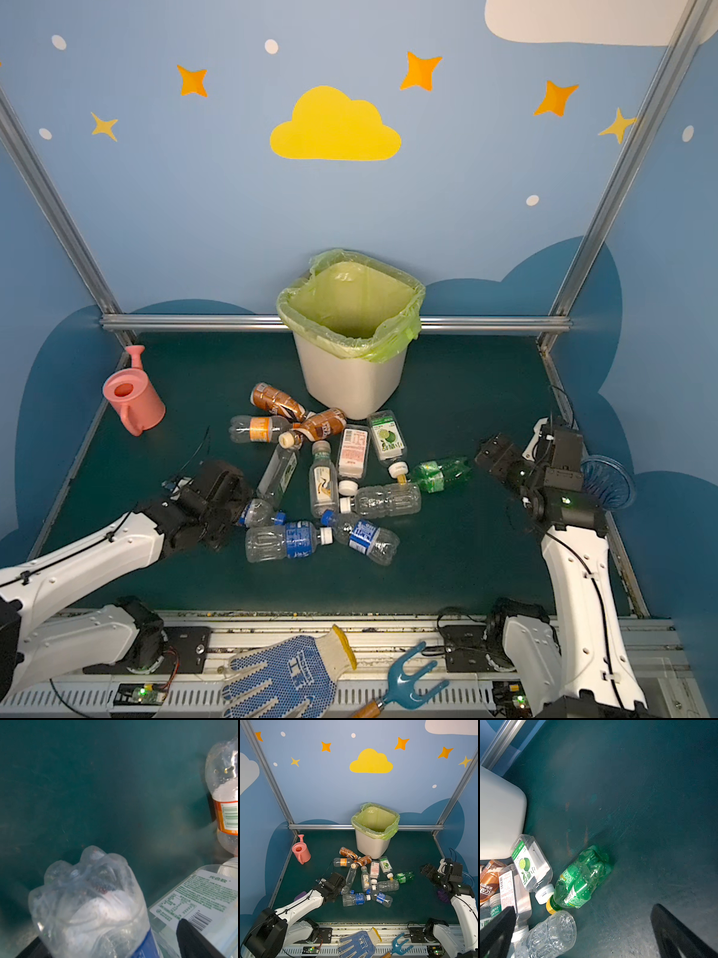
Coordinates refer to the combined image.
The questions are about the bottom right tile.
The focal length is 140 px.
[INFO] left/right shift for the green bottle located at (579, 882): 0.3 cm right
[INFO] the green bottle located at (579, 882) forward offset from the jaw tips along the tool axis: 11.0 cm
